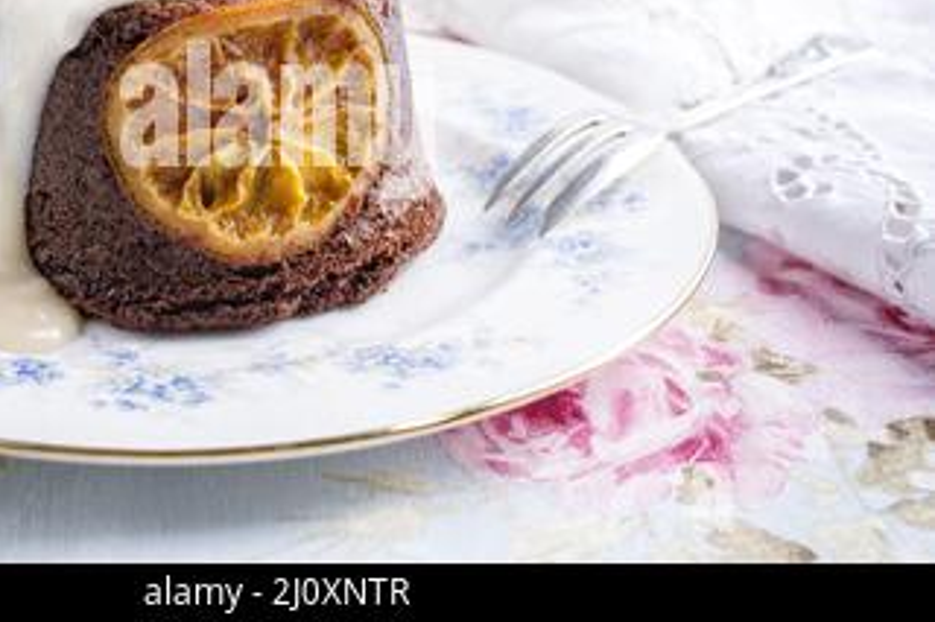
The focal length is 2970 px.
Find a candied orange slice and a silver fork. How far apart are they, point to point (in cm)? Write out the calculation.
Candied orange slice: pixel (252, 124), depth ≈ 57.0 cm
Silver fork: pixel (638, 138), depth ≈ 61.9 cm
Difference in the image plane ≈ 8.0 cm
Depth difference = 61.9 − 57.0 = 4.9 cm
Straight-line distance = √(difference in the image plane² + depth difference²) = √(8.0² + 4.9²) = 9.4 cm
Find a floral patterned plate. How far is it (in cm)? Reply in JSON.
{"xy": [188, 381], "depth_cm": 54.1}
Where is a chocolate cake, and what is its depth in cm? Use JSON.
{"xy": [223, 202], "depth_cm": 57.3}
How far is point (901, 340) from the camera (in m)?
0.58
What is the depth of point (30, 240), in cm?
58.9
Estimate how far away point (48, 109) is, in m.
0.58
